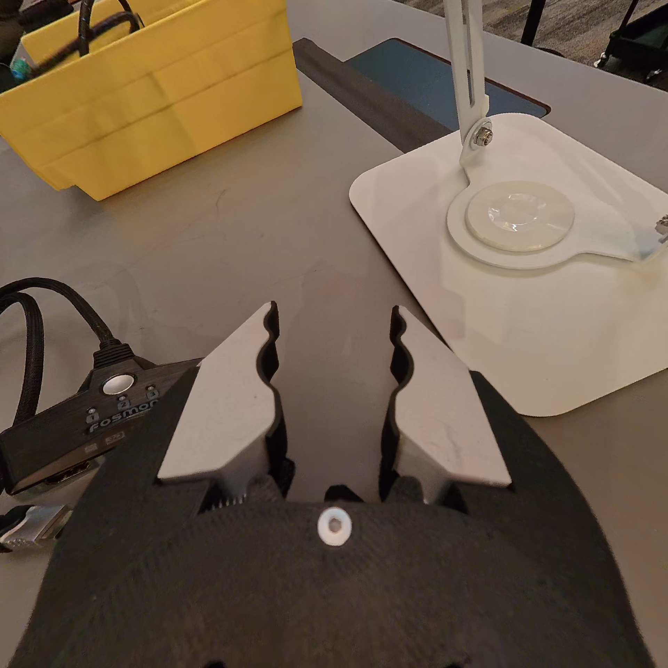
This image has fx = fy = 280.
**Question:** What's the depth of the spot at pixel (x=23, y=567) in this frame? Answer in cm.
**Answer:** 15.9 cm, roughly.

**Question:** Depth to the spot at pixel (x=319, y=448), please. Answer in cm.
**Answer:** The camera is 15.5 cm from the spot at pixel (x=319, y=448).

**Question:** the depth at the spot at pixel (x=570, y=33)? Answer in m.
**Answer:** Its depth is about 1.474 m.

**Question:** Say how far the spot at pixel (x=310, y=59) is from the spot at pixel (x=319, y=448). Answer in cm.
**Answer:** Looks like 49.3 cm.

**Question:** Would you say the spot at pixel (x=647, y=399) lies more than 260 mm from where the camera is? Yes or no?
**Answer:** No.

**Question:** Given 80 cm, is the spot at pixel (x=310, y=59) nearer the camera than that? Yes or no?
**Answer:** Yes.

